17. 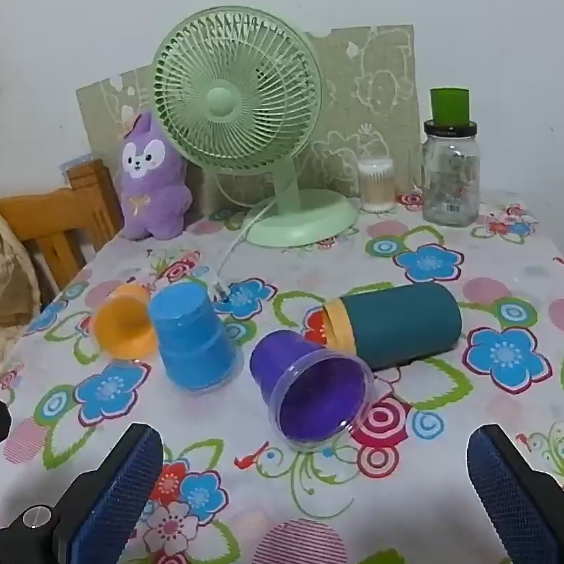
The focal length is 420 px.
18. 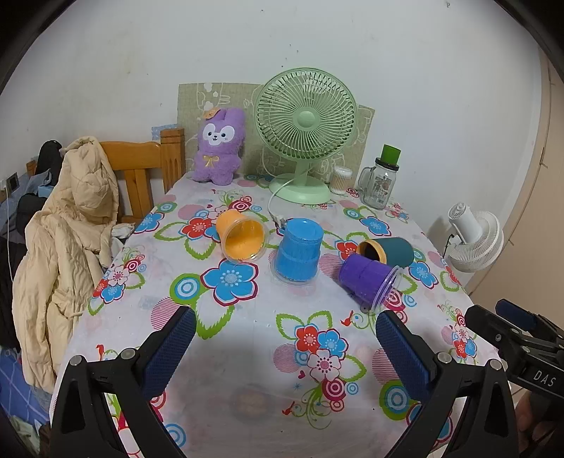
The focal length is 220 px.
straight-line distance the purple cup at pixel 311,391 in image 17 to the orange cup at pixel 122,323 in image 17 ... 234 mm
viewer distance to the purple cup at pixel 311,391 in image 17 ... 329 mm
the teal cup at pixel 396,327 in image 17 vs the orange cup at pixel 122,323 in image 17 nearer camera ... the teal cup
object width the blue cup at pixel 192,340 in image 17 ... 60 mm
